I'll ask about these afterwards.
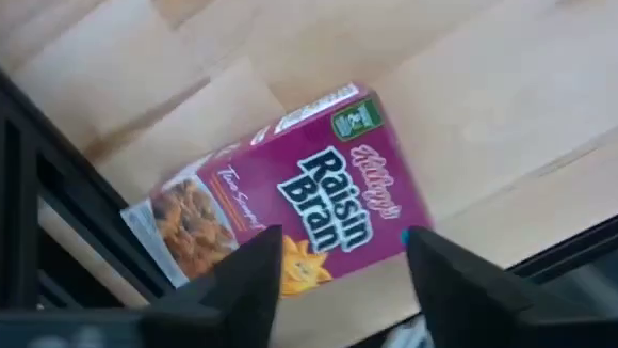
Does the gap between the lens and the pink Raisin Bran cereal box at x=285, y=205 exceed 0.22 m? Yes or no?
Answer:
no
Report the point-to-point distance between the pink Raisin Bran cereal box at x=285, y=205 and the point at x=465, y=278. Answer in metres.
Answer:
roughly 0.093 m
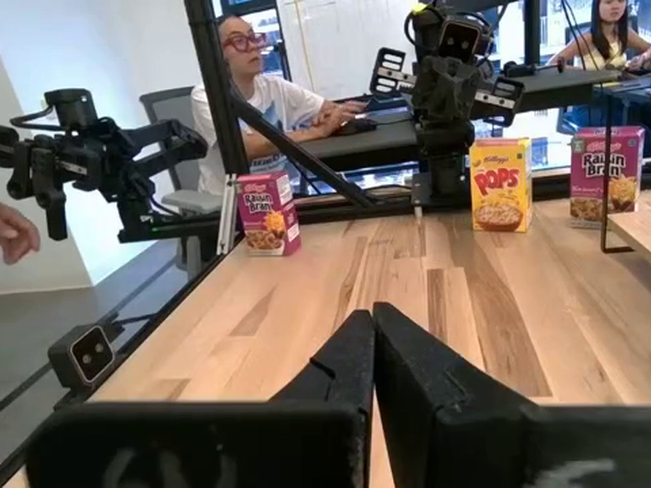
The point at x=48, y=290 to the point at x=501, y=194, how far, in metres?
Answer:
roughly 3.420 m
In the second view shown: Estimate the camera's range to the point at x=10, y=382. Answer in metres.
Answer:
roughly 2.169 m
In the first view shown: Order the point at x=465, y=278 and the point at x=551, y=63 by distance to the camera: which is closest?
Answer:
the point at x=465, y=278
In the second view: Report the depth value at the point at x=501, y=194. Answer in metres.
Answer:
roughly 0.599 m
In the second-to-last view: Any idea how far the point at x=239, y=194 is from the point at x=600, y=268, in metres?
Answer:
roughly 0.229 m
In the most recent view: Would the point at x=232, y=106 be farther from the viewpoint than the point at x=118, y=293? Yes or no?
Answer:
no
